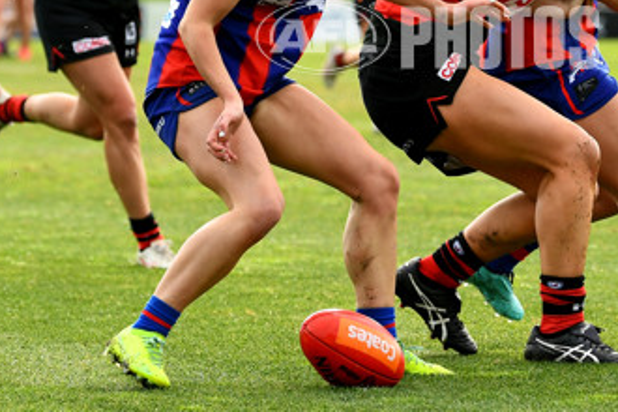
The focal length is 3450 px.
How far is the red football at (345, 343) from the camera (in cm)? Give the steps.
Edges: (301, 350), (402, 351)
Actual size: about 30.9 cm
Apparent size = sqrt((402 - 301)^2 + (351 - 350)^2) = 101 px
Depth = focal length * actual size / apparent size = 3450 * 30.9 / 101 = 1055.5 cm
